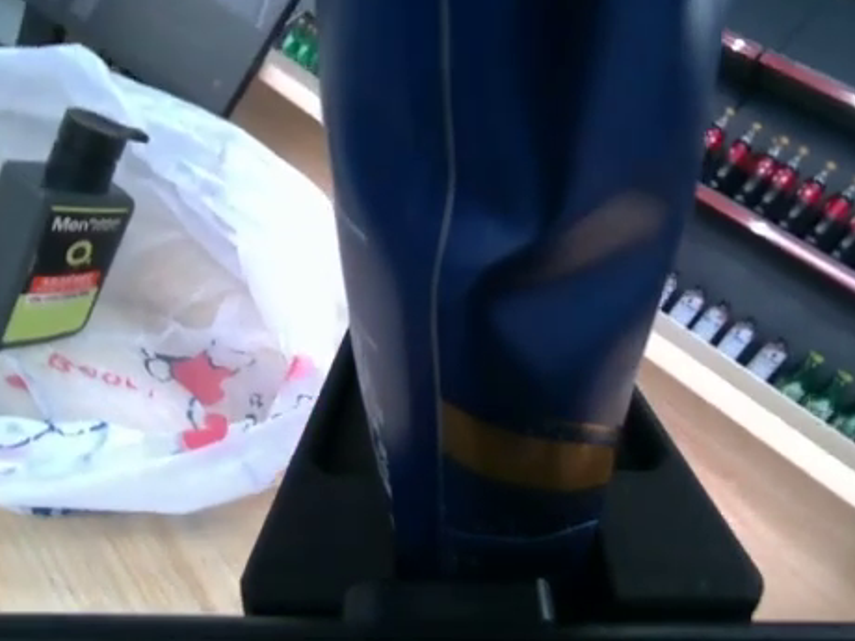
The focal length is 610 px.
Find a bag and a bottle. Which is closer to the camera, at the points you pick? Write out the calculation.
Bag: at (75, 431), depth ≈ 26.1 cm
Bottle: at (58, 212), depth ≈ 32.0 cm
Depths: 26.1 < 32.0
Closer: bag
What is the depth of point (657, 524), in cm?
7.2
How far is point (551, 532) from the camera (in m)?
0.06
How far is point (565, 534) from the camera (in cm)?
6.5
